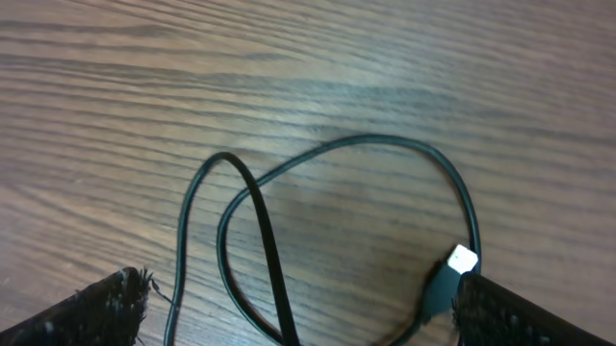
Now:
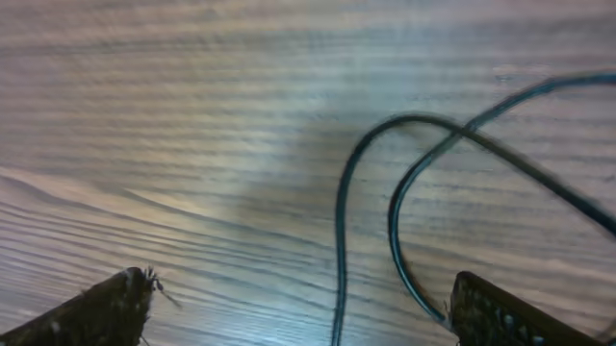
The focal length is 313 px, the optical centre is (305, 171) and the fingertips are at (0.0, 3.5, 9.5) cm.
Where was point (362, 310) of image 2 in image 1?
[194, 305]
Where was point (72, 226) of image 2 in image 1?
out of view
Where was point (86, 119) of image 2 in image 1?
out of view
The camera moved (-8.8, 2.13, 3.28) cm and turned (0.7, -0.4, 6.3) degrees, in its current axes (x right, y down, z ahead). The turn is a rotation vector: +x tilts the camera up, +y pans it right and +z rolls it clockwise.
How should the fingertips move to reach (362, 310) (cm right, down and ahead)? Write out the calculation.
In image 1: (194, 305)
Lens distortion: small
With the camera's turn undone = (194, 305) rotated by (-0.7, 0.4, -6.3) degrees = (211, 321)
Shift in x = 211 - 362 = -151 px
Pixels from centre = 211 - 305 = -94 px
Depth = (focal length * move right - pixels from centre * move ahead) / shift = (313 * (-8.8) - (-94) * 3.28) / (-151) = (-2754.4 - (-308.32)) / (-151) = -2446.08 / (-151) = 16.2 cm
Right of the camera = (x - centre x) * depth / focal length = (362 - 305) * 16.2 / 313 = 3.0 cm
Down from the camera = (y - centre y) * depth / focal length = (310 - 171) * 16.2 / 313 = 7.2 cm
Offset = (right, down, depth) - fingertips = (3.0, 7.2, 16.2) - (0.0, 3.5, 9.5) = (3.0, 3.7, 6.7) cm
Is that point where the fingertips would close? no
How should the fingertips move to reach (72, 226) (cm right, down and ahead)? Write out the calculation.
In image 1: out of view, so can't triangulate
Depth: about 17.6 cm
Right of the camera = (x - centre x) * depth / focal length = (72 - 305) * 17.6 / 313 = -13.1 cm
Down from the camera = (y - centre y) * depth / focal length = (226 - 171) * 17.6 / 313 = 3.1 cm
Offset = (right, down, depth) - fingertips = (-13.1, 3.1, 17.6) - (0.0, 3.5, 9.5) = (-13.1, -0.4, 8.1) cm
Is that point where the fingertips would close? no
